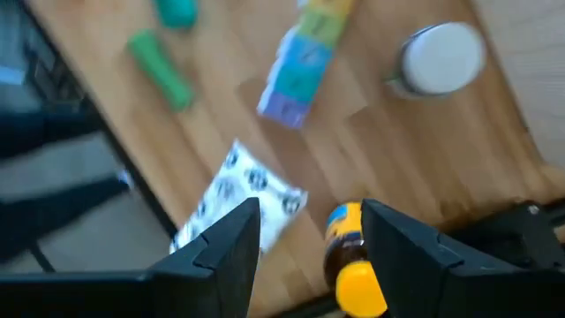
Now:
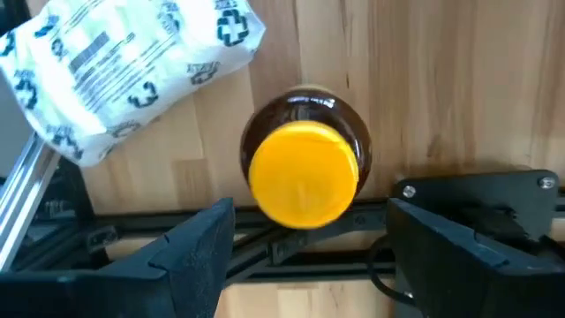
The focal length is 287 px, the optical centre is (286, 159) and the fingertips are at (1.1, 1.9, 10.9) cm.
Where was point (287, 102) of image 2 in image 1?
[340, 247]
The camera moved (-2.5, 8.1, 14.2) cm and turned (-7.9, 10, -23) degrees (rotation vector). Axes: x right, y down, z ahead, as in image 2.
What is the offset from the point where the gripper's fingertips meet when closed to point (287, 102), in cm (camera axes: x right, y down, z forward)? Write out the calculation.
Match in image 1: (340, 247)
Lens distortion: small
Without the rotation = (340, 247) rotated by (7.9, -10, 23) degrees = (260, 209)
Parallax in y = 209 - 102 = 107 px
Pixels from centre = 209 - 159 = 50 px
Depth = (focal length · move down - pixels from centre · move ahead) / parallax = (287 · 8.1 - 50 · 14.2) / 107 = (2324.7 - 710) / 107 = 1614.7 / 107 = 15.1 cm
Right of the camera = (x - centre x) · depth / focal length = (287 - 286) · 15.1 / 287 = 0.1 cm
Down from the camera = (y - centre y) · depth / focal length = (102 - 159) · 15.1 / 287 = -3.0 cm
Offset = (right, down, depth) - fingertips = (0.1, -3.0, 15.1) - (1.1, 1.9, 10.9) = (-1.0, -4.9, 4.2) cm
Would the fingertips close on that exact spot? no
